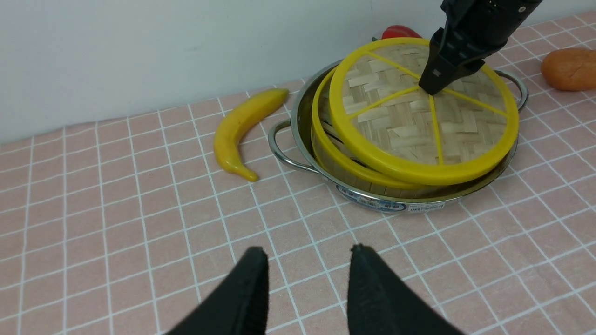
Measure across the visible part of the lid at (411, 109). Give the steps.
Actual size ≈ 22.1 cm
Edge pixels: (332, 76), (508, 151)
Size in pixels = √((508 - 332)² + (151 - 76)²) = 191 px
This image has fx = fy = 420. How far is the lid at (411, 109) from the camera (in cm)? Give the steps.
Depth = focal length · actual size / size in pixels = 420 · 22.1 / 191 = 48.6 cm
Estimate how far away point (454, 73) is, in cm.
43.6
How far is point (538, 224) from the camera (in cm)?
49.8
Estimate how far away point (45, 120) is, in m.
0.633
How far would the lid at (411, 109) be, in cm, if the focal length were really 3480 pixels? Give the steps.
Depth = focal length · actual size / size in pixels = 3480 · 22.1 / 191 = 402.7 cm
